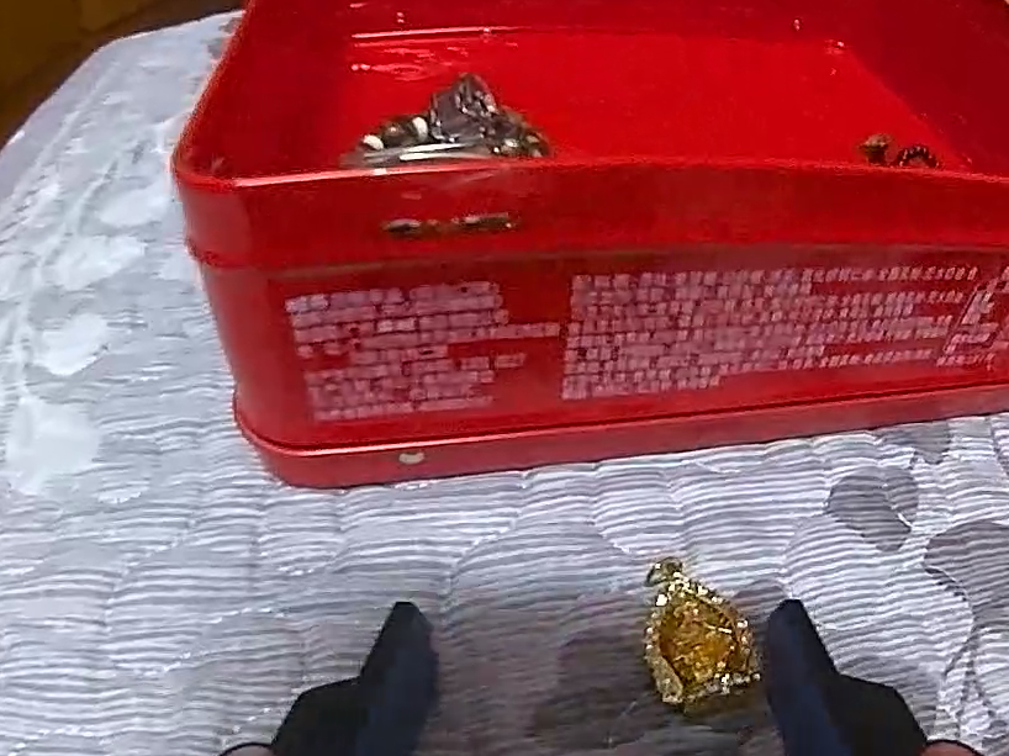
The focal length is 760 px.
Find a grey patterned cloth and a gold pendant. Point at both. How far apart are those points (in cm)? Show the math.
Grey patterned cloth: pixel (38, 569), depth: about 11.8 cm
Gold pendant: pixel (696, 635), depth: about 12.6 cm
Offset in the image plane: about 12.7 cm
Depth offset = 12.6 - 11.8 = 0.8 cm
Total distance = sqrt(offset in the image plane^2 + depth offset^2) = sqrt(12.7^2 + 0.8^2) = 12.7 cm
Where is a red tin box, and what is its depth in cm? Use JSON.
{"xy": [709, 268], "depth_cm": 11.7}
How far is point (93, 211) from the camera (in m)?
0.188
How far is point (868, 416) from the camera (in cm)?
16.0
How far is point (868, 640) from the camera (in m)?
0.132
